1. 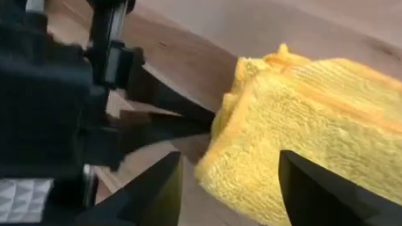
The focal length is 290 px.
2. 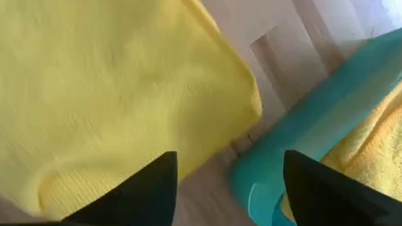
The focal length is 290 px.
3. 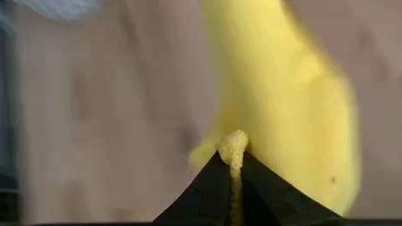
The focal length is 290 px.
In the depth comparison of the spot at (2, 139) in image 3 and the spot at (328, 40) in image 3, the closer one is the spot at (328, 40) in image 3.
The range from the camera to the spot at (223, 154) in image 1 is 0.15 m.
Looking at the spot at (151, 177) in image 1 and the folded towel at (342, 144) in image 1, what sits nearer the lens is the spot at (151, 177) in image 1.
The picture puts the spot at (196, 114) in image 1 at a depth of 0.20 m.
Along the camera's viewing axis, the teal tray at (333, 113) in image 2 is 0.15 m out.
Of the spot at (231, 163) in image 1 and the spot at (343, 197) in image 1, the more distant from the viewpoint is the spot at (231, 163) in image 1.
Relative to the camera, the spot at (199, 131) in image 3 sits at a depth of 0.29 m.
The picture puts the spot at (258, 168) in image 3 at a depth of 0.09 m.
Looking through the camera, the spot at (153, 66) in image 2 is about 0.17 m away.
